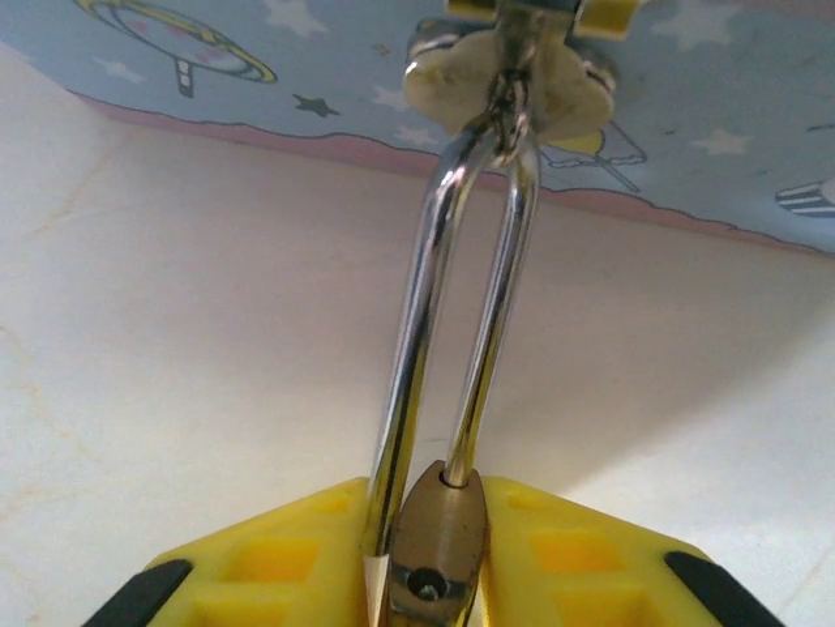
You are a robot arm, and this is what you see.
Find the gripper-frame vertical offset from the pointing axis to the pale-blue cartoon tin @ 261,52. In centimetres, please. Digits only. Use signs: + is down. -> -7.4
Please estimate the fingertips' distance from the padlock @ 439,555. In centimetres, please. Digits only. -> 1.7
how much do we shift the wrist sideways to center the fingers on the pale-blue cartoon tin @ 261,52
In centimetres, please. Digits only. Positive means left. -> 2.0
